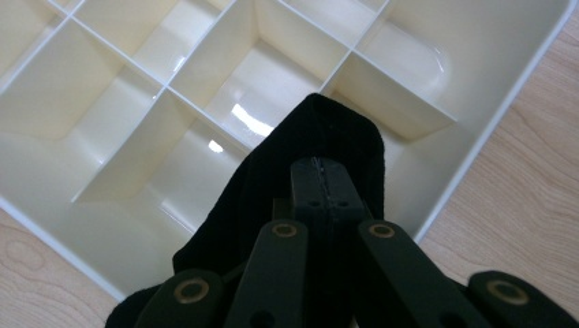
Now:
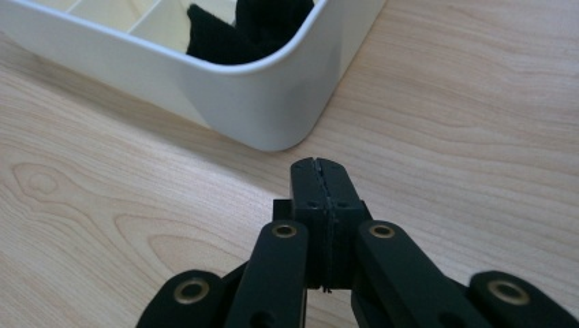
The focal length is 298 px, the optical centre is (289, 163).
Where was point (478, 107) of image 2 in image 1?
[499, 242]
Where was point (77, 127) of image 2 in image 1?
[55, 183]
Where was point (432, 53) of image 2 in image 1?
[473, 165]
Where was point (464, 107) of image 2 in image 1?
[487, 240]
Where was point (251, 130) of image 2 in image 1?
hidden
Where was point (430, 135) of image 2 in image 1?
[448, 267]
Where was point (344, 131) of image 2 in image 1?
hidden
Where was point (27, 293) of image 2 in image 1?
out of view
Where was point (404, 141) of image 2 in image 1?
hidden
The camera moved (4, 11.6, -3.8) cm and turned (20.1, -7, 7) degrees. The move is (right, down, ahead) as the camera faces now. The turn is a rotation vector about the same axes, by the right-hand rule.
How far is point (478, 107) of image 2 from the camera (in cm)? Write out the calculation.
Same point in image 1: (499, 242)
Lens distortion: small
Without the rotation = (499, 242) rotated by (-20.1, 7, -7) degrees = (622, 350)
Disparity in y = 350 - 107 = 243 px
Pixels from centre = 350 - 163 = 187 px
Depth = (focal length * move down - pixels from centre * move ahead) / disparity = (298 * 11.6 - 187 * (-3.8)) / 243 = (3456.8 - (-710.6)) / 243 = 4167.4 / 243 = 17.1 cm
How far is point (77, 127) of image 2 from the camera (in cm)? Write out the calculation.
Same point in image 1: (55, 183)
Lens distortion: small
Without the rotation = (55, 183) rotated by (-20.1, 7, -7) degrees = (99, 316)
Disparity in y = 316 - 127 = 189 px
Pixels from centre = 316 - 163 = 153 px
Depth = (focal length * move down - pixels from centre * move ahead) / disparity = (298 * 11.6 - 153 * (-3.8)) / 189 = (3456.8 - (-581.4)) / 189 = 4038.2 / 189 = 21.4 cm
